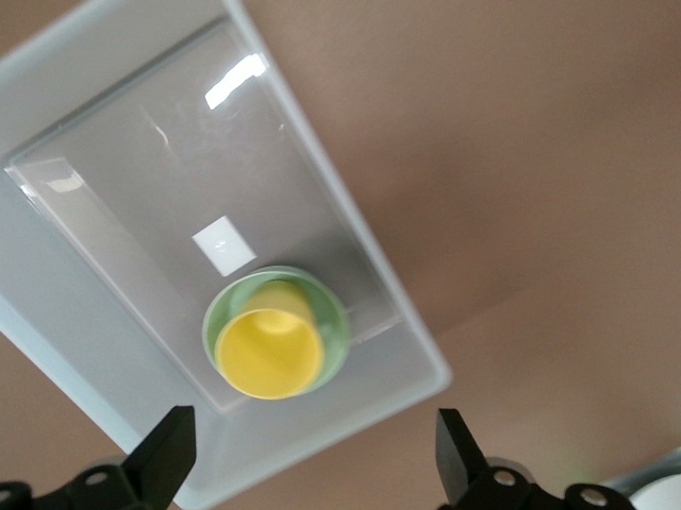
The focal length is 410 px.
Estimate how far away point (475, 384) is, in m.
0.428
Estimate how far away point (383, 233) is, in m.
0.365
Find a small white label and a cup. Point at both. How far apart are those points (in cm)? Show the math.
Small white label: at (225, 245), depth: about 35.9 cm
Cup: at (267, 353), depth: about 33.1 cm
Offset across the image: about 9.7 cm
Depth offset = 35.9 - 33.1 = 2.8 cm
Total distance = sqrt(offset across the image^2 + depth offset^2) = sqrt(9.7^2 + 2.8^2) = 10.1 cm
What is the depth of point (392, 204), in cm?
35.7
